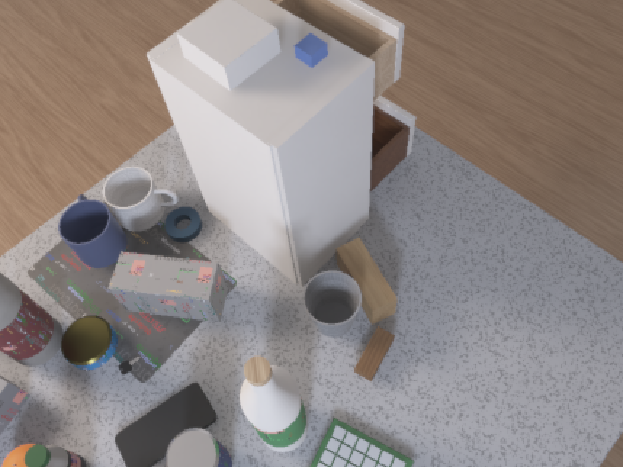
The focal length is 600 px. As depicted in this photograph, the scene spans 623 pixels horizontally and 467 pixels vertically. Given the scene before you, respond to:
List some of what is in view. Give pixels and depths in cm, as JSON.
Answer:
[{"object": "can", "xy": [198, 461], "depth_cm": 82.6}, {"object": "block", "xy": [311, 50], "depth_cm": 74.6}]

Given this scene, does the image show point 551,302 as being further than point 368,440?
Yes

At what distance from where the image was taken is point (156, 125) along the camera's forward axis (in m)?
2.216

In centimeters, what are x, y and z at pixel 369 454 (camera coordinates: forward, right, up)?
(90.6, 8.4, -32.1)

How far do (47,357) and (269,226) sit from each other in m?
0.439

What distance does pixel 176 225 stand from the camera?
112.8cm

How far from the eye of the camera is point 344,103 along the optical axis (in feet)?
2.507

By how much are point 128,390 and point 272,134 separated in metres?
0.526

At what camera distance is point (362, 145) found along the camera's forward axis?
88.8 cm

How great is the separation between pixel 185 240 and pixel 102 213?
0.159 meters

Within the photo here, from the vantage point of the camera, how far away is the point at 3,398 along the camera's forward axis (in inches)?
36.73

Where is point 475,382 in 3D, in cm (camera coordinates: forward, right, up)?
(96.3, 25.5, -23.0)

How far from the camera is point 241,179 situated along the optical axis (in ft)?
2.833

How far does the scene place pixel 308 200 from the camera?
33.83 inches

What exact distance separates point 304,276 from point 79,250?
390mm

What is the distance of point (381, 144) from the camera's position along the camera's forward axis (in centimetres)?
116.8
